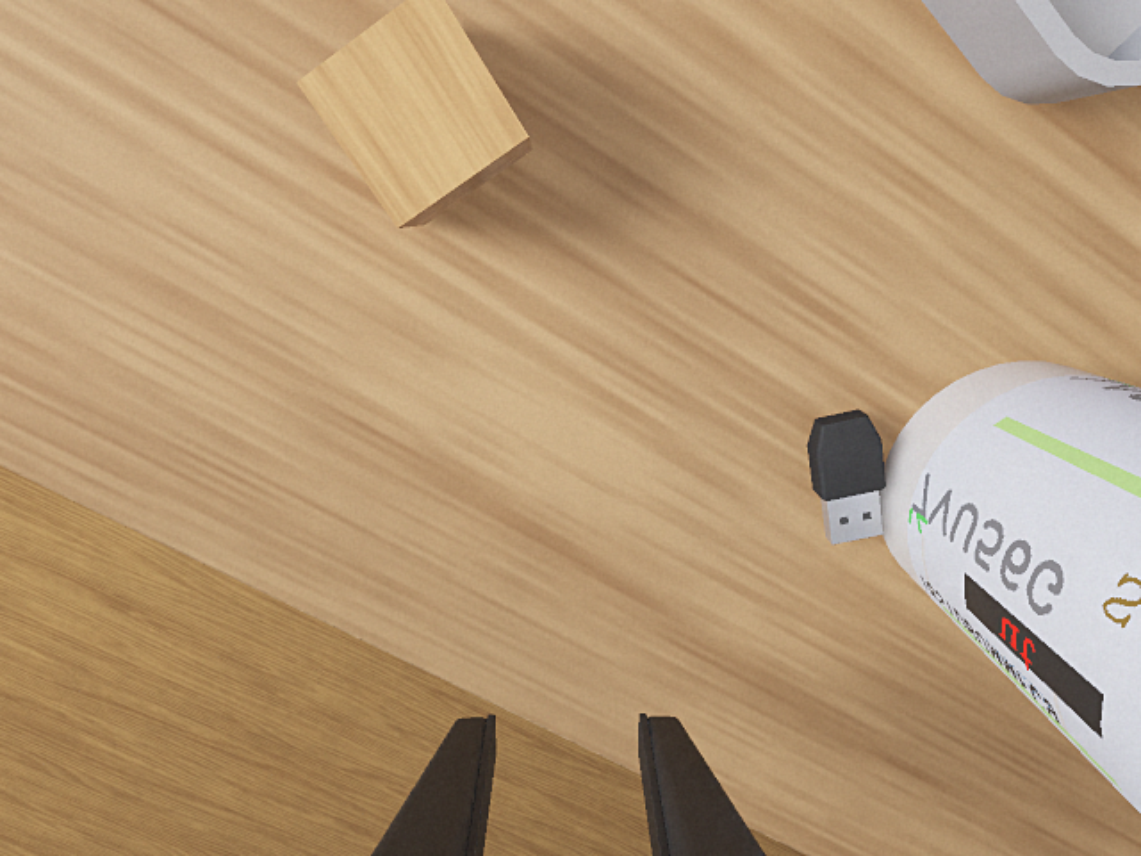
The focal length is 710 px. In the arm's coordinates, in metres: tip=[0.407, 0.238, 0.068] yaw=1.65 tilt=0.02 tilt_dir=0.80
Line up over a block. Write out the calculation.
Block: at (416, 111)
Going straight down, the gripper lands at: (563, 608)
Offset right in the picture ~ -0.023 m
Offset up in the picture ~ 0.109 m
Picture right, in the arm's axes = (cos(yaw), sin(yaw)) = (cos(1.65), sin(1.65)) = (-0.079, 0.997)
Picture up, in the arm's axes = (-sin(yaw), cos(yaw)) = (-0.997, -0.079)
Move = offset right * picture right + offset up * picture up = -0.023 * (-0.079, 0.997) + 0.109 * (-0.997, -0.079) = (-0.107, -0.032) m
Target = tip + move = (0.407, 0.238) + (-0.107, -0.032) = (0.300, 0.206) m
Length of the move = sqrt((-0.107)**2 + (-0.032)**2) = 0.112 m
Lined up already (within 0.02 m)? 0.112 >= 0.02, so no
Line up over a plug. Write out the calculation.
Plug: at (847, 475)
Going straight down, the gripper lands at: (563, 608)
Offset right in the picture ~ 0.063 m
Offset up in the picture ~ 0.037 m
Picture right, in the arm's axes = (cos(yaw), sin(yaw)) = (cos(1.65), sin(1.65)) = (-0.079, 0.997)
Picture up, in the arm's axes = (-sin(yaw), cos(yaw)) = (-0.997, -0.079)
Move = offset right * picture right + offset up * picture up = 0.063 * (-0.079, 0.997) + 0.037 * (-0.997, -0.079) = (-0.042, 0.060) m
Target = tip + move = (0.407, 0.238) + (-0.042, 0.060) = (0.365, 0.298) m
Length of the move = sqrt((-0.042)**2 + 0.060**2) = 0.073 m
Lined up already (within 0.02 m)? 0.073 >= 0.02, so no
